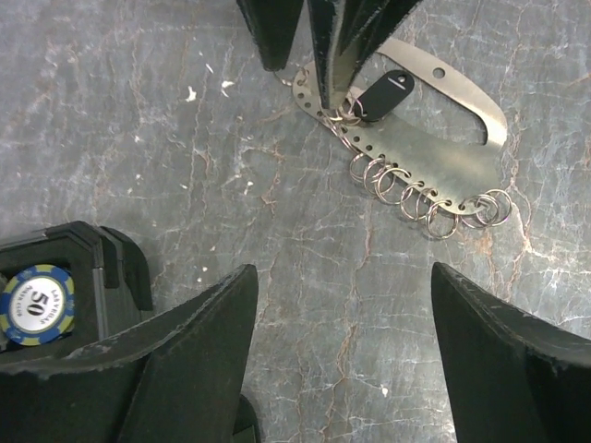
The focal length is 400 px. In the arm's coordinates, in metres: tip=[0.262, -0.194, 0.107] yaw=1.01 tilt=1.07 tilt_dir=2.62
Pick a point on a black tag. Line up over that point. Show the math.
Black tag: at (391, 88)
Where the gripper would land: (356, 283)
Error right in the picture ≈ 0.026 m
Error up in the picture ≈ 0.125 m
Picture right, in the arm's axes = (cos(yaw), sin(yaw)) = (cos(1.01), sin(1.01)) = (0.532, 0.847)
Picture up, in the arm's axes = (-sin(yaw), cos(yaw)) = (-0.847, 0.532)
Move = error right · picture right + error up · picture up = 0.026 · (0.532, 0.847) + 0.125 · (-0.847, 0.532) = (-0.092, 0.089) m
Target = tip + move = (0.262, -0.194) + (-0.092, 0.089) = (0.170, -0.105) m
Length of the move = √((-0.092)² + 0.089²) = 0.128 m
Lined up to begin with (within 0.02 m)? 0.128 ≥ 0.02, so no
